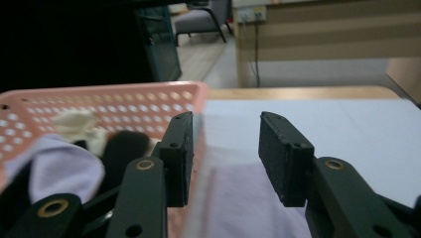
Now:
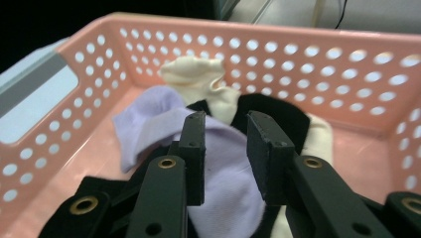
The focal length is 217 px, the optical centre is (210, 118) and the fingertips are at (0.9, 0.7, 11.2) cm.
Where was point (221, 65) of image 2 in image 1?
[94, 114]
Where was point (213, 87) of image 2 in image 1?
[89, 130]
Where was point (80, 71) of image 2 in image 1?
out of view
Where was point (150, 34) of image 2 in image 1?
[44, 100]
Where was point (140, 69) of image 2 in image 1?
[42, 127]
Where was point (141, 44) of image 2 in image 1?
[40, 108]
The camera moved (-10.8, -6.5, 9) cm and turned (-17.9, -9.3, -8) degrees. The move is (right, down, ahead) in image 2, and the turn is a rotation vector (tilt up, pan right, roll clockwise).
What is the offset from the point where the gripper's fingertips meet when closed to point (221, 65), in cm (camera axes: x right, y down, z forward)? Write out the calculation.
Same point in image 1: (94, 114)
Lens distortion: small
Corrected for the turn = (94, 114) rotated by (17.9, 9.3, 8) degrees = (137, 32)
Disparity in x = 137 - 221 = -84 px
Pixels from centre = 137 - 210 = -73 px
Depth = (focal length · move right - pixels from centre · move ahead) / disparity = (217 · (-10.8) - (-73) · 9) / (-84) = (-2343.6 - (-657)) / (-84) = -1686.6 / (-84) = 20.1 cm
Right of the camera = (x - centre x) · depth / focal length = (221 - 210) · 20.1 / 217 = 1.0 cm
Down from the camera = (y - centre y) · depth / focal length = (65 - 118) · 20.1 / 217 = -4.9 cm
From the fingertips = (right, down, depth) - fingertips = (1.0, -4.9, 20.1) - (0.9, 0.7, 11.2) = (0.1, -5.6, 8.9) cm
Between the fingers? no
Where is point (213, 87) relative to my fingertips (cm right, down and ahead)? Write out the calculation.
Same point in image 1: (89, 130)
Lens distortion: small
Corrected for the turn = (89, 130) rotated by (17.9, 9.3, 8) degrees = (132, 48)
Disparity in x = 132 - 213 = -81 px
Pixels from centre = 132 - 210 = -78 px
Depth = (focal length · move right - pixels from centre · move ahead) / disparity = (217 · (-10.8) - (-78) · 9) / (-81) = (-2343.6 - (-702)) / (-81) = -1641.6 / (-81) = 20.3 cm
Right of the camera = (x - centre x) · depth / focal length = (213 - 210) · 20.3 / 217 = 0.3 cm
Down from the camera = (y - centre y) · depth / focal length = (87 - 118) · 20.3 / 217 = -2.9 cm
From the fingertips = (right, down, depth) - fingertips = (0.3, -2.9, 20.3) - (0.9, 0.7, 11.2) = (-0.6, -3.6, 9.1) cm
Between the fingers? no
